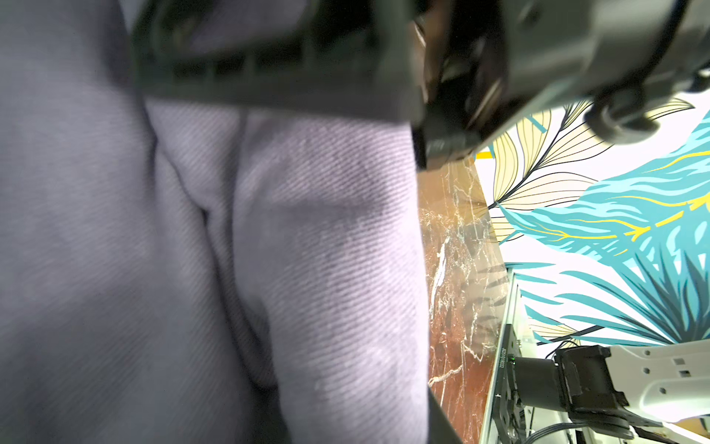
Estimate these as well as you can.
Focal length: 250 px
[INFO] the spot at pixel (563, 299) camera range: 593 millimetres
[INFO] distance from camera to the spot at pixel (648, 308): 514 millimetres
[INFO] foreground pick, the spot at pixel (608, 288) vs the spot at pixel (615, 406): the spot at pixel (615, 406)
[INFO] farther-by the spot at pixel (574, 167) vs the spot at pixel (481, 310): 123 millimetres
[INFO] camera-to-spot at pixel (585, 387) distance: 323 millimetres
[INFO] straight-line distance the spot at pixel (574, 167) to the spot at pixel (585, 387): 389 millimetres
